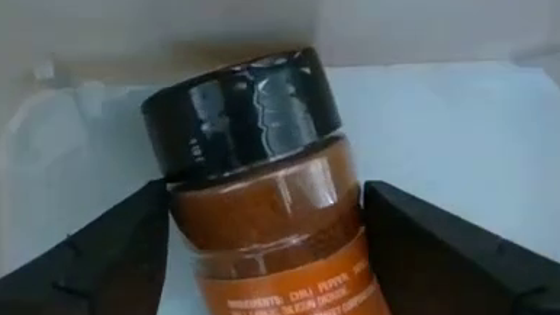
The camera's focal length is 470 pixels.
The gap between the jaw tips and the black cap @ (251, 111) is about 2.6 centimetres.
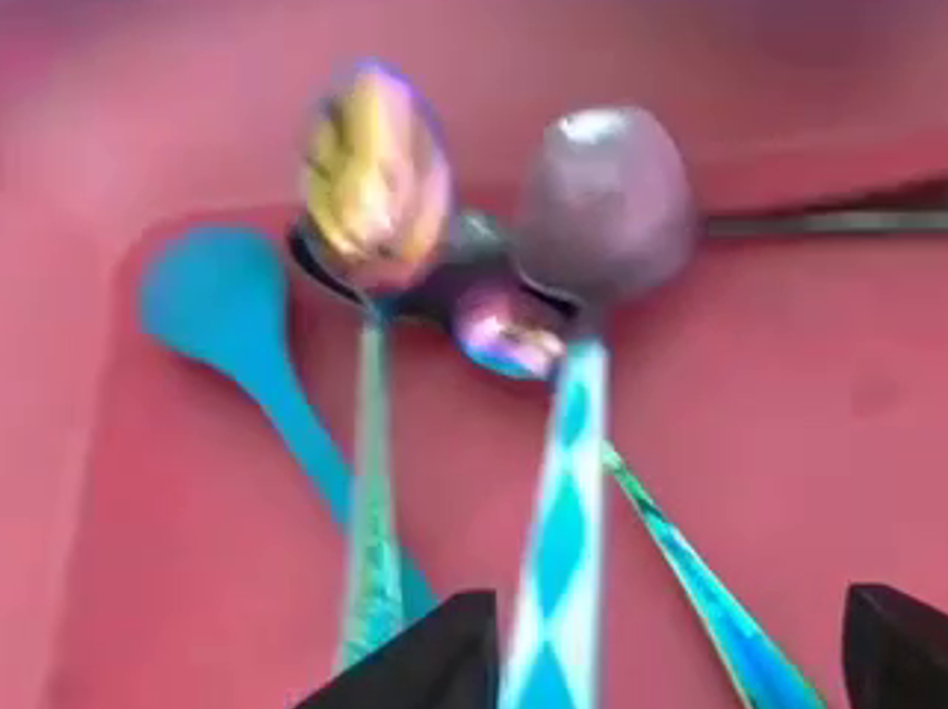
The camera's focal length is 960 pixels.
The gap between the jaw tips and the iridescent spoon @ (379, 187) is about 13.2 centimetres.
